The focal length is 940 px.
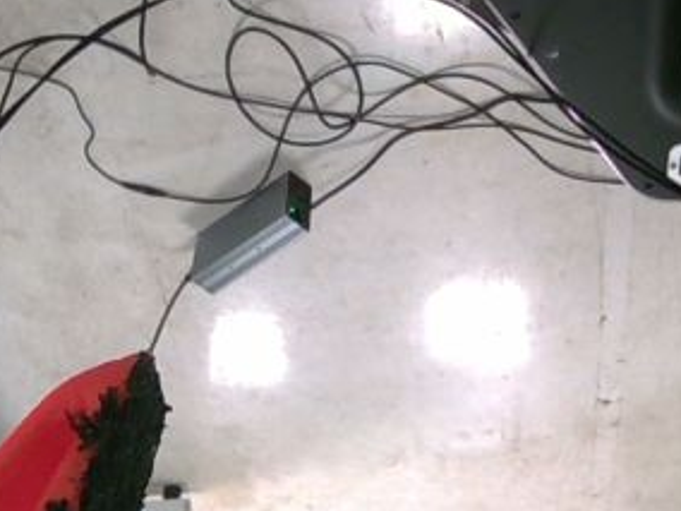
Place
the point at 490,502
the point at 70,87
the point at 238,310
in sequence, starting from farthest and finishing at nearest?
the point at 490,502, the point at 238,310, the point at 70,87

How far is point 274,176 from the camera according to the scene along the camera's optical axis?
4.787 feet

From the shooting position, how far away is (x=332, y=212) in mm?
1509

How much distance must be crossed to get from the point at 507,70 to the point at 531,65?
15.30 inches

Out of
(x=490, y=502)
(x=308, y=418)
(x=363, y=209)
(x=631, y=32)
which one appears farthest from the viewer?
(x=490, y=502)

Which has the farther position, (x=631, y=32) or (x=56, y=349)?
(x=56, y=349)

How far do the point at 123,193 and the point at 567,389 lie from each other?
0.94m

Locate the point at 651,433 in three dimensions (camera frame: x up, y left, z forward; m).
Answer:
(-0.374, -0.657, 1.957)

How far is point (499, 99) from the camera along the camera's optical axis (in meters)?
1.34

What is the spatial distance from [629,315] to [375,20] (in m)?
0.78

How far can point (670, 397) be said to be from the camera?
1.86 metres

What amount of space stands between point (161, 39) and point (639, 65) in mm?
666

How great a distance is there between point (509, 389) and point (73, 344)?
0.83 metres

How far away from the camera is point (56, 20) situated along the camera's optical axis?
1.25 metres

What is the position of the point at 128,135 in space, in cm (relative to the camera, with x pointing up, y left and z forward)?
(18.0, 31.2, 140.6)

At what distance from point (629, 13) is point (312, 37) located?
0.51m

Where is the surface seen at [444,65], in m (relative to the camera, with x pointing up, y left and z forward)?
(0.268, -0.148, 1.298)

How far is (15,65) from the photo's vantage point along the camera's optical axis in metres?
1.30

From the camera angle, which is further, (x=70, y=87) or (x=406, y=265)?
(x=406, y=265)

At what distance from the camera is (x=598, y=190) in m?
1.46

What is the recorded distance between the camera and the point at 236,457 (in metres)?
2.04

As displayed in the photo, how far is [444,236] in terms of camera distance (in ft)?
5.06

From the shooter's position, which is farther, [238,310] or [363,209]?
[238,310]
